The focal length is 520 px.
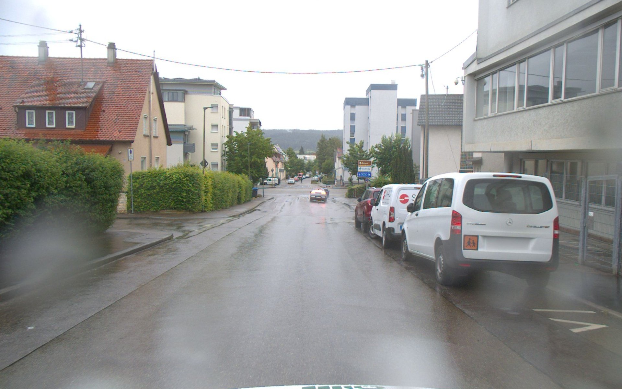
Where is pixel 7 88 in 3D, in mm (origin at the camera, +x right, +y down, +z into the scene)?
(-19362, -6160, 32868)

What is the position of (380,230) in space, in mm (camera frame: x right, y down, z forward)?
(1989, 1141, 16140)

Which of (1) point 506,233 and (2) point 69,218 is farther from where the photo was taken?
(2) point 69,218

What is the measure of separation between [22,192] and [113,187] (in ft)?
15.9

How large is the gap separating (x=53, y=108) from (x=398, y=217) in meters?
24.4

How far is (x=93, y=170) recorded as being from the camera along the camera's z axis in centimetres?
1405

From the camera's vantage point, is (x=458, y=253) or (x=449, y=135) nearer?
(x=458, y=253)

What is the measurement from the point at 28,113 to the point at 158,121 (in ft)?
27.6

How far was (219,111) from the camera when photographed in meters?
76.8

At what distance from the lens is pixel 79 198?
520 inches

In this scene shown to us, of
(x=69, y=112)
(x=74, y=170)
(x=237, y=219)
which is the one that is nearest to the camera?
(x=74, y=170)

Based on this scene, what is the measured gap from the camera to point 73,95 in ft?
105

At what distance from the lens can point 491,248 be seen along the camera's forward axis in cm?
850

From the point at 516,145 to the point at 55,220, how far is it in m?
15.7

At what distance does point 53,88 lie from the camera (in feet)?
107

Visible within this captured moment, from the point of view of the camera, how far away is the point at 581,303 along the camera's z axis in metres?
7.94

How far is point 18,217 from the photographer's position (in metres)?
10.8

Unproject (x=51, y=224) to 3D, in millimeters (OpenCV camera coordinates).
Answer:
(-6356, 763, 12555)

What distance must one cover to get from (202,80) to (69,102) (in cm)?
4633

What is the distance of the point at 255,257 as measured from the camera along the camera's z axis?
11.8 m

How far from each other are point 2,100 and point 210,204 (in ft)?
46.3

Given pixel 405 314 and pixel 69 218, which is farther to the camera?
pixel 405 314

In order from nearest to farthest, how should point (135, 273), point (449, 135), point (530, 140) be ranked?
point (135, 273) < point (530, 140) < point (449, 135)
